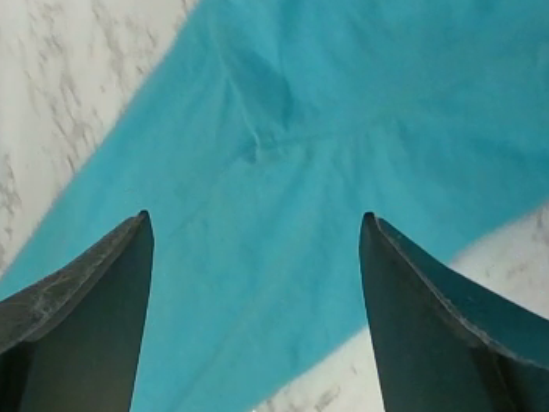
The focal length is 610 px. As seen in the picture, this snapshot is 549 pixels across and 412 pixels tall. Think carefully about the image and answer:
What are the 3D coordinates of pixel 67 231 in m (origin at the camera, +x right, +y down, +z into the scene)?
(-0.143, 0.017, 0.421)

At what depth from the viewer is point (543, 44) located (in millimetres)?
228

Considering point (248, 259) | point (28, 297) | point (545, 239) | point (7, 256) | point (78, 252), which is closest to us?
point (28, 297)

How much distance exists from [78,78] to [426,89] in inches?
10.11

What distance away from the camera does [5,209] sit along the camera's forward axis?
471mm

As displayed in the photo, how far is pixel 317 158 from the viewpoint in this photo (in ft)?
0.972

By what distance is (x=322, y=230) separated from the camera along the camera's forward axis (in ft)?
0.980

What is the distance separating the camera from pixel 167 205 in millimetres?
363

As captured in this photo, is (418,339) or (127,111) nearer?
(418,339)

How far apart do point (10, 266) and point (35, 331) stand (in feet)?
1.381

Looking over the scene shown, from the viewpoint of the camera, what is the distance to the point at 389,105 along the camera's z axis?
27.0cm

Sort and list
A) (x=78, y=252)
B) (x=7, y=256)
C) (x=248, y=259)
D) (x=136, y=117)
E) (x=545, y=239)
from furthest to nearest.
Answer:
(x=7, y=256) > (x=78, y=252) > (x=136, y=117) > (x=248, y=259) > (x=545, y=239)

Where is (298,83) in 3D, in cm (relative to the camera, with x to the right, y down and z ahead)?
(1.2, -6.1, 29.8)

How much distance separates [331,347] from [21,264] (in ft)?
0.863

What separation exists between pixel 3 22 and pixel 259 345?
13.09 inches

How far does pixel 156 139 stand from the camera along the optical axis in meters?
0.364

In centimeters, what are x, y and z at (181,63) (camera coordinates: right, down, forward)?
(-5.4, -8.3, 34.6)

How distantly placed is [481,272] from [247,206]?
0.124 meters

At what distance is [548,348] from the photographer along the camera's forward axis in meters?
0.073

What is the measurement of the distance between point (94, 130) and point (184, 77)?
96 millimetres

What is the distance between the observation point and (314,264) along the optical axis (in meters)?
0.304

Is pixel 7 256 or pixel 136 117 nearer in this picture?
pixel 136 117

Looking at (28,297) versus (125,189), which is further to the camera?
(125,189)
